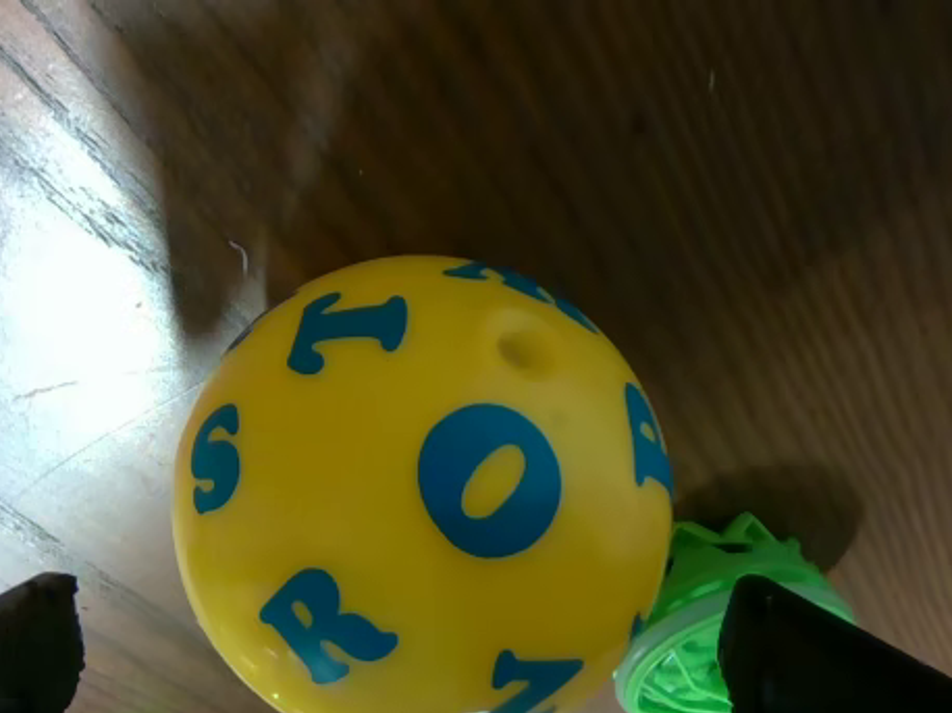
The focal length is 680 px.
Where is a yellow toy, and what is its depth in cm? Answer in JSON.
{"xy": [425, 479], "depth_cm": 6.3}
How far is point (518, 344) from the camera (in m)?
0.070
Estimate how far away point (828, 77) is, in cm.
9.8
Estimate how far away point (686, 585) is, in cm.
13.8
